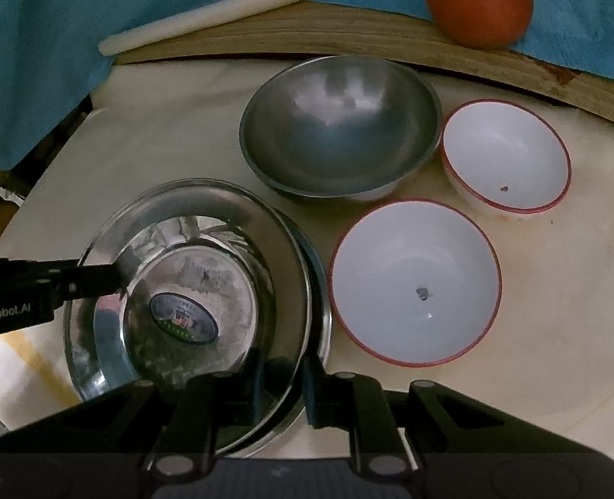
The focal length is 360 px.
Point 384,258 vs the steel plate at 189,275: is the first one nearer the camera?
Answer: No
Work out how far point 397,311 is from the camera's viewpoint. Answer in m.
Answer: Around 0.203 m
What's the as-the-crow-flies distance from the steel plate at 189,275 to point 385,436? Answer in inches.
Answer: Around 5.4 in
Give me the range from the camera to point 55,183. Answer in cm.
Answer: Around 30.5 cm
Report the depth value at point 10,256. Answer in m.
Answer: Around 0.266 m
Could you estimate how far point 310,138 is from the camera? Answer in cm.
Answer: Around 23.6 cm
